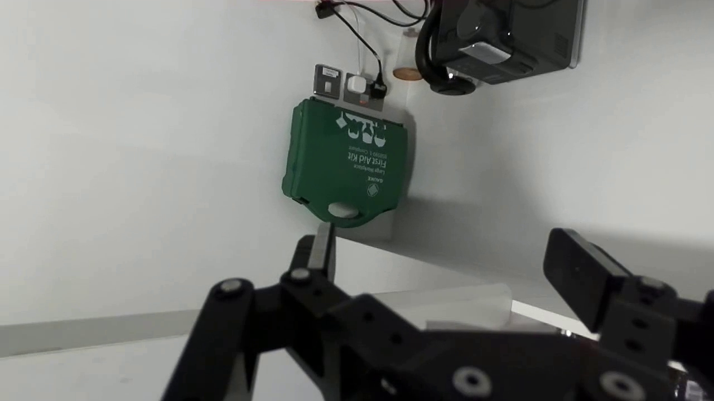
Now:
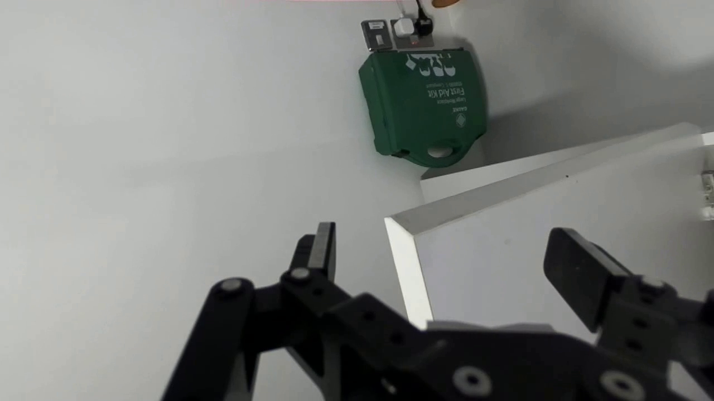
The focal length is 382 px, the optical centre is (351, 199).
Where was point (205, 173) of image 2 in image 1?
[85, 153]
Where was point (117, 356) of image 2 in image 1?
out of view
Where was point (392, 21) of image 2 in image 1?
[349, 74]
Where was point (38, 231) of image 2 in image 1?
out of view
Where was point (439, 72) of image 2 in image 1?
[367, 139]
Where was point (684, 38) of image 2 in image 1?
[564, 200]
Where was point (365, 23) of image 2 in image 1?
[319, 67]
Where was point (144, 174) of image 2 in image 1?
[15, 132]
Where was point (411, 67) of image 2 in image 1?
[341, 125]
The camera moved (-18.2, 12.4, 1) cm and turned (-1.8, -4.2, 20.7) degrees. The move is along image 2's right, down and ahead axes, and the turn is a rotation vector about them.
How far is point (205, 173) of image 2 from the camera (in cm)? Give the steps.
Match in image 1: (85, 153)
Lens distortion: small
With the camera's turn undone = (85, 153) rotated by (1.8, 4.2, -20.7) degrees = (123, 231)
Disparity in x = 123 - 205 = -82 px
Pixels from centre = 123 - 351 = -228 px
Depth = (focal length * move right - pixels from centre * move ahead) / disparity = (382 * (-18.2) - (-228) * 1) / (-82) = (-6952.4 - (-228)) / (-82) = -6724.4 / (-82) = 82.0 cm
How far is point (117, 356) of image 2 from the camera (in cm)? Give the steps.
Match in image 1: out of view, so can't triangulate
Depth by eye ~ 71.2 cm
